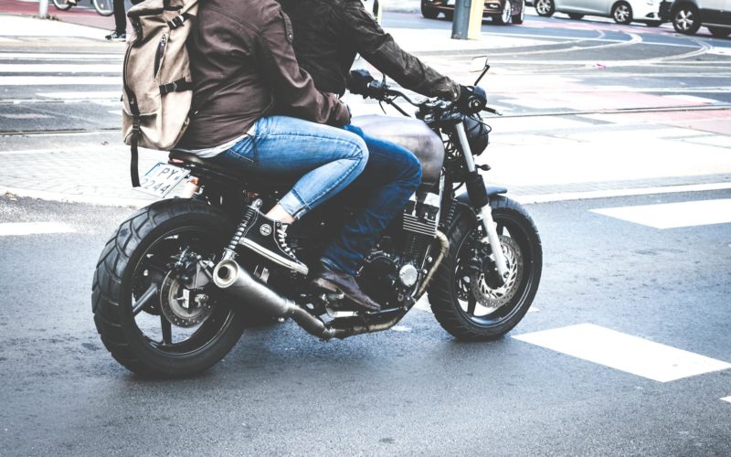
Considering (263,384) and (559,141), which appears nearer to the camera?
(263,384)

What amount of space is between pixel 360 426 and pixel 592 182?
20.5 ft

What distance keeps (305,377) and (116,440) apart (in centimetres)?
104

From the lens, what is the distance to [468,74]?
17.9 meters

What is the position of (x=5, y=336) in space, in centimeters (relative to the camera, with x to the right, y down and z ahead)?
(-161, 48, 505)

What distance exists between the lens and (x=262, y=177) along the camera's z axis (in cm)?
462

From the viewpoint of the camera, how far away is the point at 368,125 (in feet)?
16.3

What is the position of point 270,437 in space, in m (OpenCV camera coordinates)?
(-0.35, 0.78, 4.20)

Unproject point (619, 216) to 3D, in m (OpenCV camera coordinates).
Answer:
(2.00, -0.10, 8.88)

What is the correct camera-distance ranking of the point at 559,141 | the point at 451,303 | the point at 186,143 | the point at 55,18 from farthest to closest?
the point at 55,18, the point at 559,141, the point at 451,303, the point at 186,143

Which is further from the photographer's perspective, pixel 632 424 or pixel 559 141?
pixel 559 141

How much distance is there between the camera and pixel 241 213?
4.72 m

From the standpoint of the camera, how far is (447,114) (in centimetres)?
514

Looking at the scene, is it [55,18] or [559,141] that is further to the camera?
[55,18]

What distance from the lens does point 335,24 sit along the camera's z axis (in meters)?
4.57

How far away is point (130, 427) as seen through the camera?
13.7ft

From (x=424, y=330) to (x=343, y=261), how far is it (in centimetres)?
104

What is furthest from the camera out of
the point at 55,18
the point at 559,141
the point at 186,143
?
the point at 55,18

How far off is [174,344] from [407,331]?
141 cm

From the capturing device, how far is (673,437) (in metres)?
4.48

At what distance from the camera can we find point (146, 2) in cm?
421

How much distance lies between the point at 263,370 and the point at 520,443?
3.99 feet

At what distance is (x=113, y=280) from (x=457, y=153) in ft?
5.83
